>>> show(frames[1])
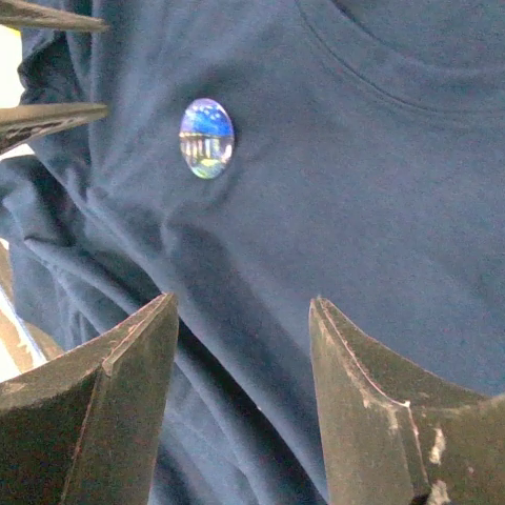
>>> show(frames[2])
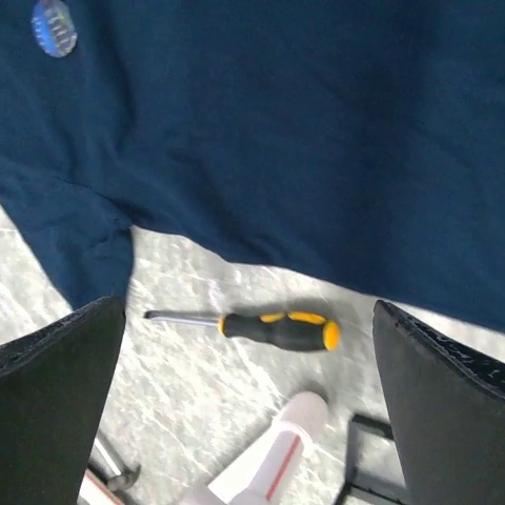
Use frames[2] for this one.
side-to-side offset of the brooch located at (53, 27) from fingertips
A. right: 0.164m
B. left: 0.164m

B.

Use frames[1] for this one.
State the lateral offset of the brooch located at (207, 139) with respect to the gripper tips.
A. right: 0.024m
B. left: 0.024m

B.

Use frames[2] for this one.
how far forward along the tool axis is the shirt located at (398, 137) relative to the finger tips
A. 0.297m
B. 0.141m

B.

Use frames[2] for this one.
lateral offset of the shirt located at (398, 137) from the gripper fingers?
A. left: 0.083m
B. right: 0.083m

B.

